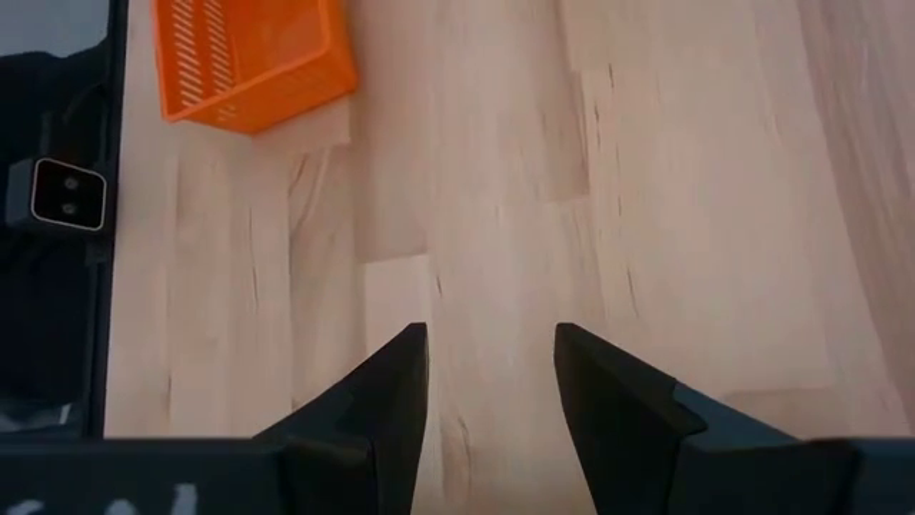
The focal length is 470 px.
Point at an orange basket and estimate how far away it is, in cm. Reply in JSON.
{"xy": [252, 55], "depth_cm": 32.6}
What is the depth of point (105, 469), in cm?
3.5
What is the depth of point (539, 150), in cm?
25.8
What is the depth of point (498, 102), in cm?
27.0
